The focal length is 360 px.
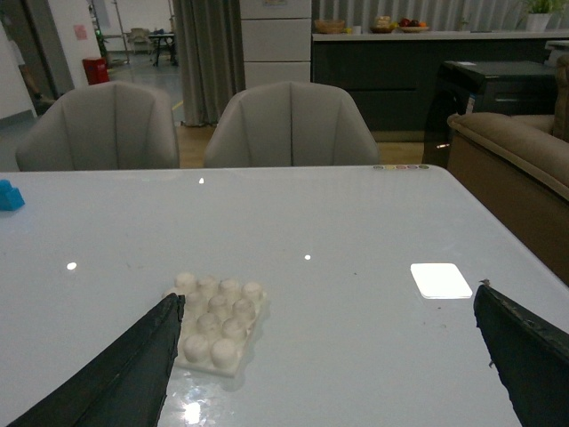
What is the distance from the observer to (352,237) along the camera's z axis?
0.613 meters

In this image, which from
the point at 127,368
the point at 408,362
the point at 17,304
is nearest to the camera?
the point at 127,368

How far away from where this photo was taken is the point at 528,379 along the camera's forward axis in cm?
8.0

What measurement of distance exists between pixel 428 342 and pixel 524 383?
1.212 feet

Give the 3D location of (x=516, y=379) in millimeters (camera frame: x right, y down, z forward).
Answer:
(55, 39, 84)

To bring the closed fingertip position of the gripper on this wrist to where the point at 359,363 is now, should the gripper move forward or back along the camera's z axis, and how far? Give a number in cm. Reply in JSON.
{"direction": "forward", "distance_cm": 29.3}

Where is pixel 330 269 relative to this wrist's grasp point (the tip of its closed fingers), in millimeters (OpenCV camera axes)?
(61, 57, 437)

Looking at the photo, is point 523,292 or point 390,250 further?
point 390,250

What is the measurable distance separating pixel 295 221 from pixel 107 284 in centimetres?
33.1

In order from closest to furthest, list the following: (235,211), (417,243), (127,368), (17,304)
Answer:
(127,368), (17,304), (417,243), (235,211)

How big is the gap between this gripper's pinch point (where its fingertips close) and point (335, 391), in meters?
0.311

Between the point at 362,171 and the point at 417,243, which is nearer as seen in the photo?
the point at 417,243

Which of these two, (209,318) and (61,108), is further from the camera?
(61,108)

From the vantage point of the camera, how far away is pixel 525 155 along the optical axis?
1108 mm

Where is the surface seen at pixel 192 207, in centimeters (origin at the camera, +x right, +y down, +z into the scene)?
(-18.8, -2.0, 72.1)

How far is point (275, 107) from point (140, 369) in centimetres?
93.0

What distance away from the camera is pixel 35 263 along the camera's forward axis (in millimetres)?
558

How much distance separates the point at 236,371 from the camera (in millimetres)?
384

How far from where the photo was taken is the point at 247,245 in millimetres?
596

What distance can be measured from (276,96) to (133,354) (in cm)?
94.7

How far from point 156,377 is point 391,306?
1.405ft

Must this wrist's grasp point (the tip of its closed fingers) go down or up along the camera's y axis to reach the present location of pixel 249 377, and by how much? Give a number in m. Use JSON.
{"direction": "down", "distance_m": 0.149}

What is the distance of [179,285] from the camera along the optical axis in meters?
0.495

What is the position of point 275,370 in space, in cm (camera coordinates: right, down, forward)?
(-1.1, 16.7, 38.6)

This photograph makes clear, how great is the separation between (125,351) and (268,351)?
0.355 metres

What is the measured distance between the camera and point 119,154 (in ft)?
3.291

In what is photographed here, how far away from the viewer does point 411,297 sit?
0.481m
